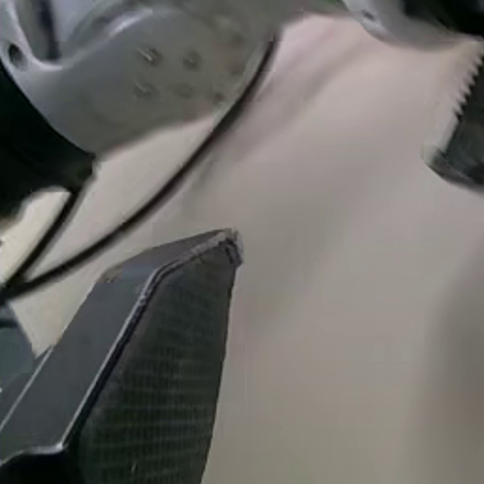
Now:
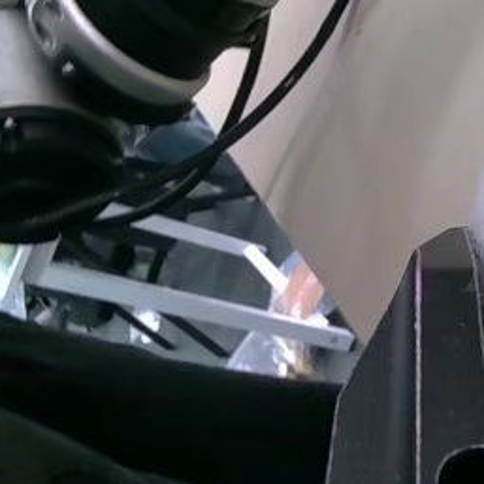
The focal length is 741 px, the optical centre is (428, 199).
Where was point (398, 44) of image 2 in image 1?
[246, 220]
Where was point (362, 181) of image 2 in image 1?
hidden
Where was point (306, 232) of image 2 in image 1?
hidden
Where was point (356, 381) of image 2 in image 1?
on the gripper
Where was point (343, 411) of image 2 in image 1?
on the gripper
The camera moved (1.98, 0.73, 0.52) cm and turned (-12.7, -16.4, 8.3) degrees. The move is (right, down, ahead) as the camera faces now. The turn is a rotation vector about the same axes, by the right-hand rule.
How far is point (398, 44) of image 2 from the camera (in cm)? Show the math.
Match in image 1: (246, 220)
Lens distortion: small
Corrected for the turn = (246, 220) rotated by (12.7, 16.4, -8.3) degrees = (454, 66)
Parallax in x = 454 - 398 = 56 px
Pixels from centre = 454 - 428 = 26 px
Depth = (focal length × move right - pixels from centre × move ahead) / parallax = (741 × 1.98 - 26 × 0.52) / 56 = (1467.18 - 13.52) / 56 = 1453.66 / 56 = 26.0 cm
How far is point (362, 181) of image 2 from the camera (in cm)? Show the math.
Match in image 1: hidden, so can't triangulate
Depth by eye ≈ 25.7 cm
